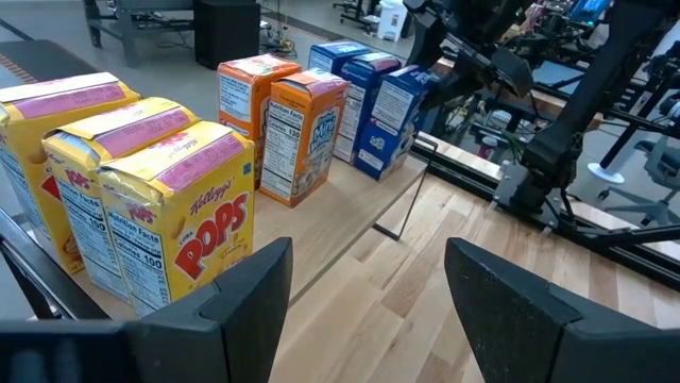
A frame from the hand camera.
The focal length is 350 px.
Using the gripper's own axes, the move from the fingertips to the orange box at (310, 92) is 1 in to the left, 1 in up and 8 in forward.
The lateral offset of the yellow box at (177, 187) from the gripper fingertips is 3 in to the left.
The distance from the fingertips to the blue box at (367, 68) is 12 in.
